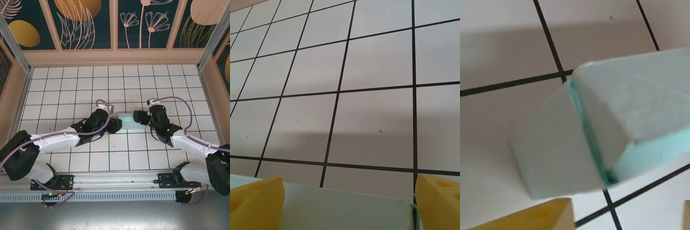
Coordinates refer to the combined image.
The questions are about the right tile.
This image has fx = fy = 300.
- What's the distance to pixel (596, 98) from the camera position in mm?
- ~96mm
- What's the distance to pixel (523, 151) from the camera position in mm?
- ~176mm
- What's the distance to the paper box at (663, 110) from the camera position in mm?
- ~94mm
